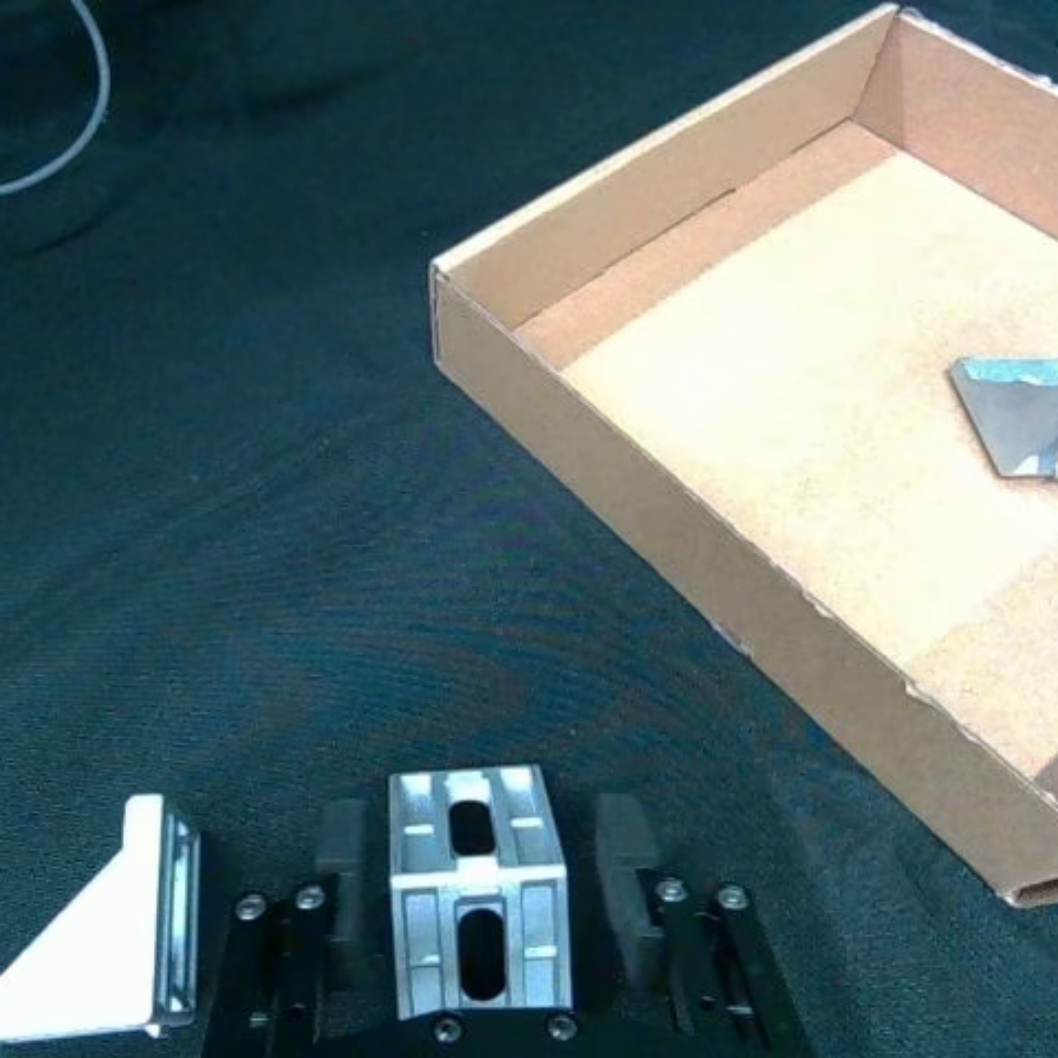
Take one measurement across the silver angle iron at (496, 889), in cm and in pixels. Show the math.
True size ≈ 3.3 cm
Endpoints: (392, 897), (568, 885)
Apparent size = √((568 - 392)² + (897 - 885)²) = 176 px
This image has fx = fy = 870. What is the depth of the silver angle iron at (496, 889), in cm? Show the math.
Depth = focal length · true size / apparent size = 870 · 3.3 / 176 = 16.3 cm
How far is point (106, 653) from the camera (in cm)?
22.0
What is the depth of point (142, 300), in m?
0.28
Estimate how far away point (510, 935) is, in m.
0.17
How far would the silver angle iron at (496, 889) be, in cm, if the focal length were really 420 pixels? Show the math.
Depth = focal length · true size / apparent size = 420 · 3.3 / 176 = 7.9 cm
